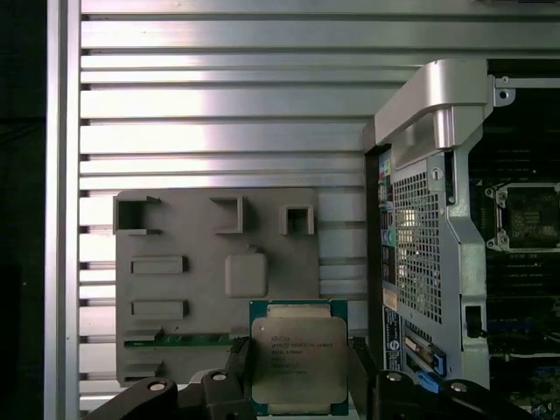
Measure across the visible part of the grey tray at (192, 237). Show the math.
Real size ≈ 21.8 cm
Opposite edges: (115, 287), (318, 284)
Size in pixels = √((318 - 115)² + (287 - 284)²) = 203 px
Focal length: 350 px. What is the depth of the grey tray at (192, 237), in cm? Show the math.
Depth = focal length × real size / size in pixels = 350 × 21.8 / 203 = 37.6 cm
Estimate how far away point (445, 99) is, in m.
0.220
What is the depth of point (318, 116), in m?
0.389
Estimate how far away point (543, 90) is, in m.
0.227
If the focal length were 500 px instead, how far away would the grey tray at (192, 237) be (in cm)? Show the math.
Depth = focal length × real size / size in pixels = 500 × 21.8 / 203 = 53.7 cm
